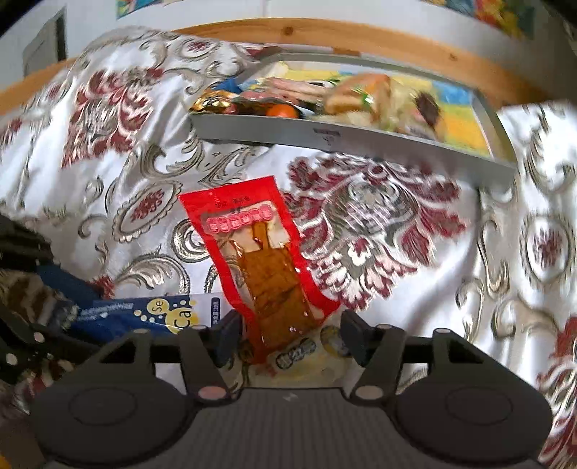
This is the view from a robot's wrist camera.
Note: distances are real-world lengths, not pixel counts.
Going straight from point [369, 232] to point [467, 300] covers nine centimetres.
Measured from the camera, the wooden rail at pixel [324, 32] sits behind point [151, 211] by thirteen centimetres.
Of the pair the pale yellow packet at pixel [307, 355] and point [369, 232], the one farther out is point [369, 232].
